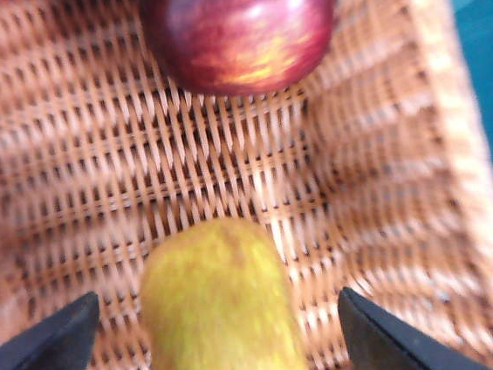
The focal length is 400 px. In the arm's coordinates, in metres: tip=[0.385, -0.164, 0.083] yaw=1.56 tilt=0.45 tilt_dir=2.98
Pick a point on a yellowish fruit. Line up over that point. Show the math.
Yellowish fruit: at (222, 319)
Going straight down, the gripper lands at: (223, 300)
Gap right in the image ≈ -0.001 m
Gap up in the image ≈ -0.005 m
Image right, in the arm's axes = (cos(yaw), sin(yaw)) = (cos(1.56), sin(1.56)) = (0.011, 1.000)
Image up, in the arm's axes = (-sin(yaw), cos(yaw)) = (-1.000, 0.011)
Move = gap right × image right + gap up × image up = -0.001 × (0.011, 1.000) + (-0.005) × (-1.000, 0.011) = (0.005, -0.001) m
Target = tip + move = (0.385, -0.164) + (0.005, -0.001) = (0.390, -0.165) m
Distance to move = √(0.005² + (-0.001)²) = 0.005 m
Lined up before the move (within 0.02 m)? 0.005 < 0.02, so yes
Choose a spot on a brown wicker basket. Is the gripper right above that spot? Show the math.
Brown wicker basket: at (66, 153)
Going straight down, the gripper lands at: (223, 300)
Gap right in the image ≈ -0.061 m
Gap up in the image ≈ 0.055 m
Image right, in the arm's axes = (cos(yaw), sin(yaw)) = (cos(1.56), sin(1.56)) = (0.011, 1.000)
Image up, in the arm's axes = (-sin(yaw), cos(yaw)) = (-1.000, 0.011)
Move = gap right × image right + gap up × image up = -0.061 × (0.011, 1.000) + 0.055 × (-1.000, 0.011) = (-0.056, -0.060) m
Target = tip + move = (0.385, -0.164) + (-0.056, -0.060) = (0.329, -0.224) m
Distance to move = √((-0.056)² + (-0.060)²) = 0.082 m
Lined up (within 0.02 m)? 0.082 ≥ 0.02, so no
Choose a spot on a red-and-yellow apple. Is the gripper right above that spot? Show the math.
Red-and-yellow apple: at (236, 35)
Going straight down, the gripper lands at: (223, 300)
Gap right in the image ≈ 0.004 m
Gap up in the image ≈ 0.080 m
Image right, in the arm's axes = (cos(yaw), sin(yaw)) = (cos(1.56), sin(1.56)) = (0.011, 1.000)
Image up, in the arm's axes = (-sin(yaw), cos(yaw)) = (-1.000, 0.011)
Move = gap right × image right + gap up × image up = 0.004 × (0.011, 1.000) + 0.080 × (-1.000, 0.011) = (-0.080, 0.005) m
Target = tip + move = (0.385, -0.164) + (-0.080, 0.005) = (0.305, -0.159) m
Distance to move = √((-0.080)² + 0.005²) = 0.080 m
Lined up (within 0.02 m)? 0.080 ≥ 0.02, so no
